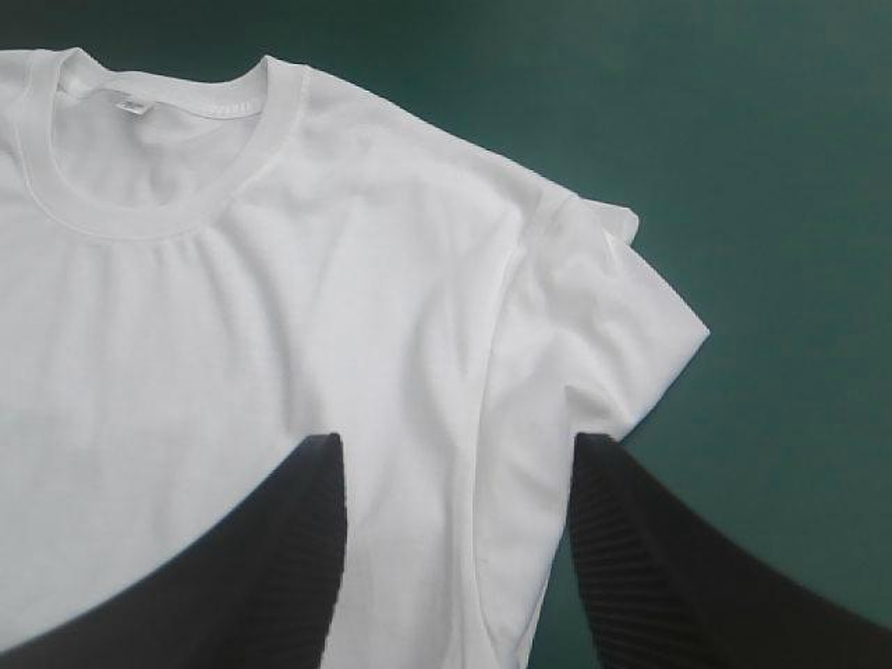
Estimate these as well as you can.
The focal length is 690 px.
1. So is the T-shirt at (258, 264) left of the fingers, or right of them?
left
2. How far past the fingertips, in the pointing direction, is the neckband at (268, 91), in centimetres? A rough figure will do.
32 cm
3. Tell me how to nudge the arm so it's aiming right at the neckband. (in centimetres) A rough figure will do.
left 11 cm / up 5 cm
4. Along the approach direction, how far is the T-shirt past the fingertips, in centimetres? A rough figure will do.
24 cm
